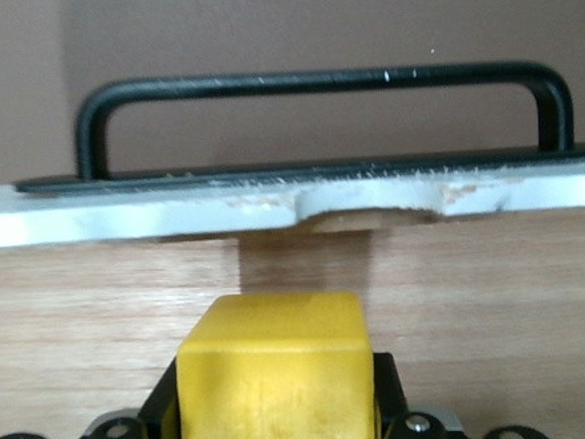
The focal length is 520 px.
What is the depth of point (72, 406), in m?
0.200
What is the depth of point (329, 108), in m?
0.312
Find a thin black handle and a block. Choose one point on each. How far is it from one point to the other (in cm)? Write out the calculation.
Thin black handle: at (549, 92), depth: about 16.7 cm
Block: at (276, 393), depth: about 13.1 cm
Offset across the image: about 12.1 cm
Depth offset = 16.7 - 13.1 = 3.6 cm
Distance = sqrt(offset across the image^2 + depth offset^2) = sqrt(12.1^2 + 3.6^2) = 12.6 cm
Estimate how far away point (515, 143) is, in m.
0.326
